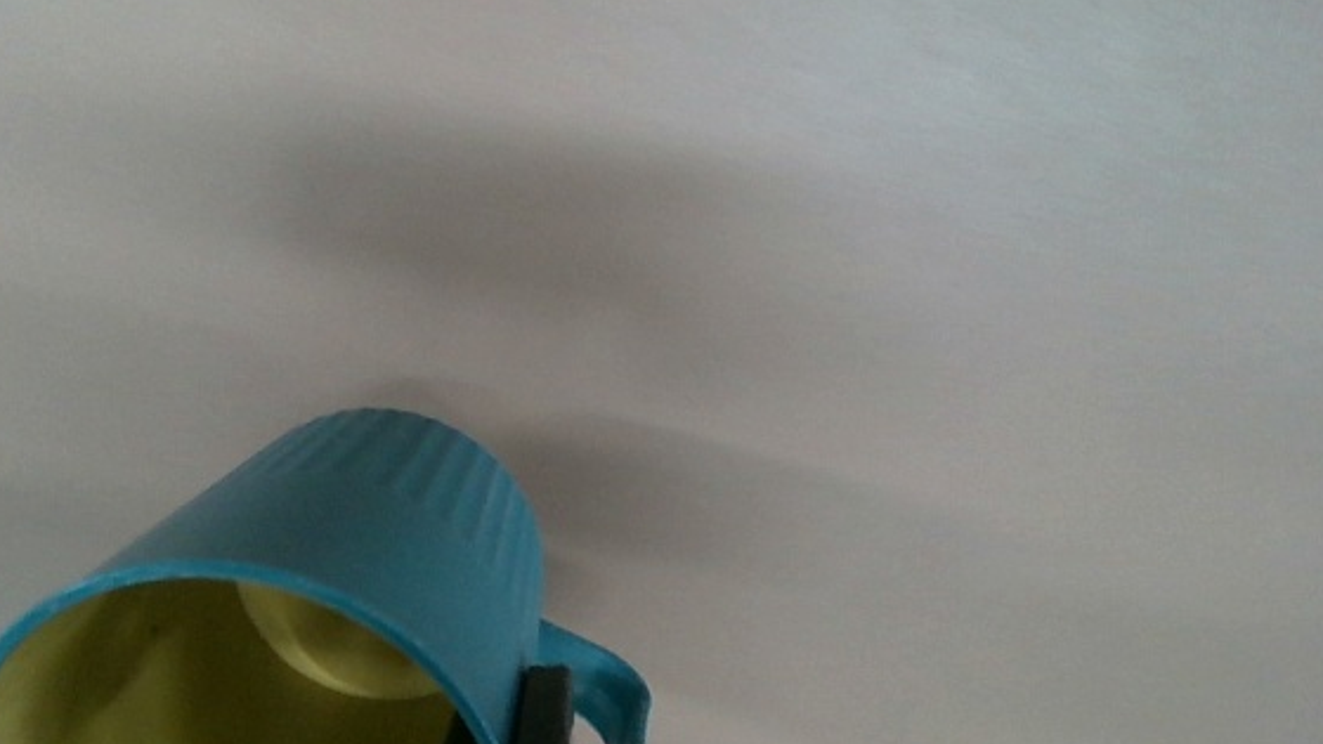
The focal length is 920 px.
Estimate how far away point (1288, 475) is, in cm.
21.8
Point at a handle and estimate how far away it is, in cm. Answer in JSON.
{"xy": [610, 697], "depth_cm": 18.7}
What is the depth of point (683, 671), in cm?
25.6
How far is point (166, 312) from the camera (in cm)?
25.0
